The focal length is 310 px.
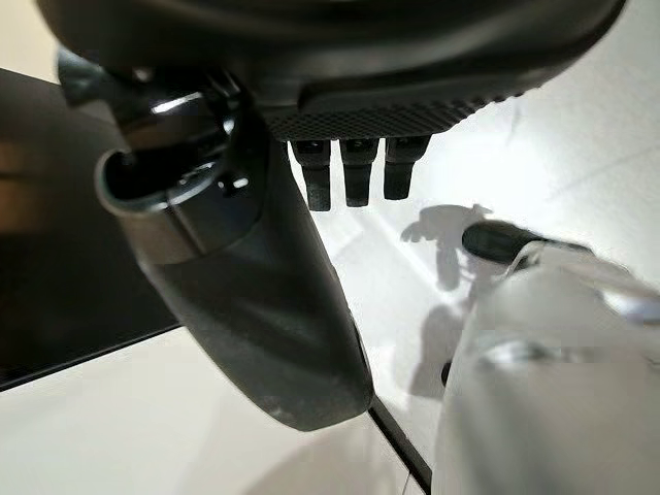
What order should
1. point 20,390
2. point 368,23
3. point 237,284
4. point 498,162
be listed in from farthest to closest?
point 498,162, point 20,390, point 237,284, point 368,23

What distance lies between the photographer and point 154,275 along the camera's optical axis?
2.45 inches

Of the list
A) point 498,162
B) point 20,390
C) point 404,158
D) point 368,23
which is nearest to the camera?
point 368,23

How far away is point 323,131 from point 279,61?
0.026 metres

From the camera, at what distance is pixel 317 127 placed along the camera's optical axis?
0.225ft

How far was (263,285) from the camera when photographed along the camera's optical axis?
0.214 feet

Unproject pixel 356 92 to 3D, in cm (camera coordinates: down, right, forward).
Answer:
(-2.8, 0.5, 5.3)

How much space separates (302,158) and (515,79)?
0.294 ft

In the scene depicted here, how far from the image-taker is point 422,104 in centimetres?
6.0

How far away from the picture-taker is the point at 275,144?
0.199 feet

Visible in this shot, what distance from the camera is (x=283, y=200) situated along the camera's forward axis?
0.062m

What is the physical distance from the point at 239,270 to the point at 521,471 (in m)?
0.136

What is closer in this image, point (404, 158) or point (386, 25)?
point (386, 25)

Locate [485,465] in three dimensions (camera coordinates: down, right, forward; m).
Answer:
(0.089, 0.067, 0.133)

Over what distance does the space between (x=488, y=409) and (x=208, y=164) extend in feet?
0.537

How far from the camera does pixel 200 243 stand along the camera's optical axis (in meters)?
0.056

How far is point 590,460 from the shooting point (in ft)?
0.357

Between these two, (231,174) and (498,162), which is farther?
(498,162)

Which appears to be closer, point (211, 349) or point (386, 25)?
point (386, 25)

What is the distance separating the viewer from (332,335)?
0.084 meters

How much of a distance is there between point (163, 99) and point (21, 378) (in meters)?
0.431

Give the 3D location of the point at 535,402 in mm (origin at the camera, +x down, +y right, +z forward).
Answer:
(64, 91, 138)

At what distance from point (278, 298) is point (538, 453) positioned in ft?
0.412
